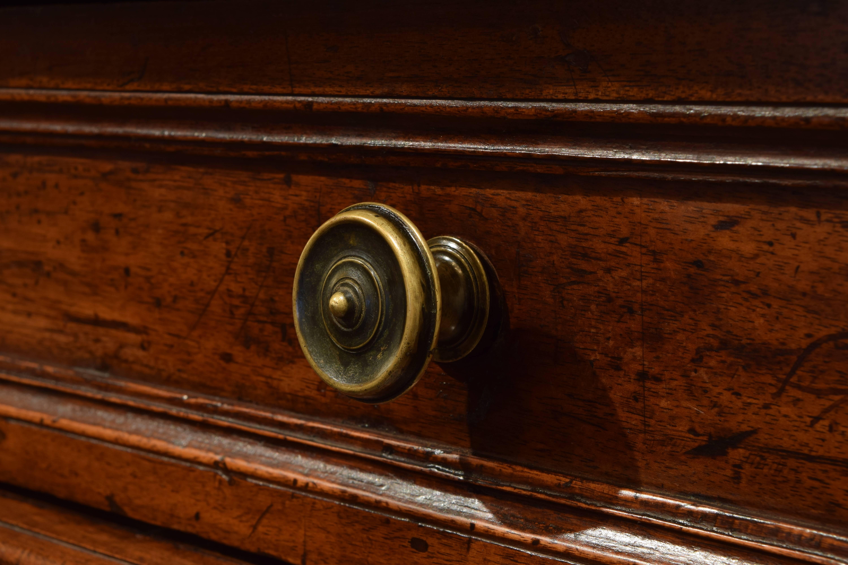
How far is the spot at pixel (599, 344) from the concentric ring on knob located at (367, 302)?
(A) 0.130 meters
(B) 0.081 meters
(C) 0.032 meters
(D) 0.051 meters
D
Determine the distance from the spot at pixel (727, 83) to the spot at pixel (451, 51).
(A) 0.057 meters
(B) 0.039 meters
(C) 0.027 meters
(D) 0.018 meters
A
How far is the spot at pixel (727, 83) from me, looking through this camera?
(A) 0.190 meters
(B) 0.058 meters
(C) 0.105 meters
A
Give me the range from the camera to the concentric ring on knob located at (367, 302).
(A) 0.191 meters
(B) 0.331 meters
A
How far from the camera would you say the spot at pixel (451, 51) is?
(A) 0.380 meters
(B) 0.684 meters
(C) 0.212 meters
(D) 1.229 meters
C
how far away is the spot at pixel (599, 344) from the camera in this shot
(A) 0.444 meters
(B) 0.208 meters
B
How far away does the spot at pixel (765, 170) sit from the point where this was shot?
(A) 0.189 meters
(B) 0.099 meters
A
